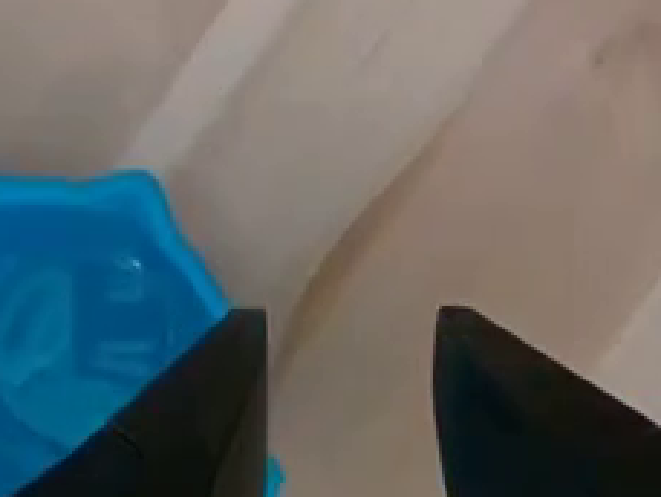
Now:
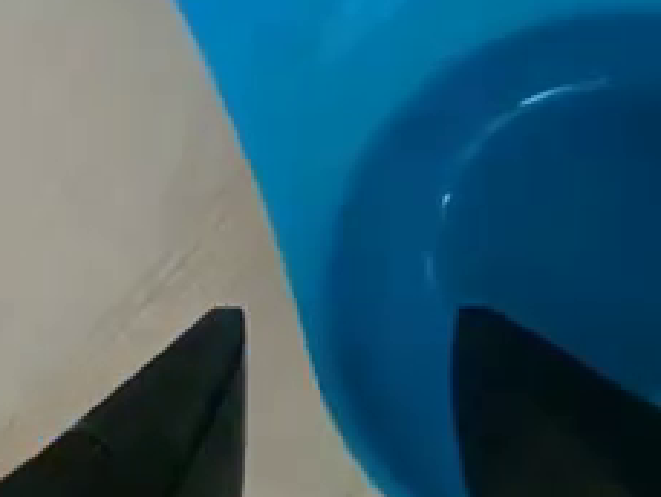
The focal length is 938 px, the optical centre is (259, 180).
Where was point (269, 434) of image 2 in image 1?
out of view
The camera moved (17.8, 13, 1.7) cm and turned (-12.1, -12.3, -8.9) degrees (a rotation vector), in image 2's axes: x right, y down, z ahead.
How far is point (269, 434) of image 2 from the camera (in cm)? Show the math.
In image 1: out of view, so can't triangulate
Depth ≈ 14.7 cm
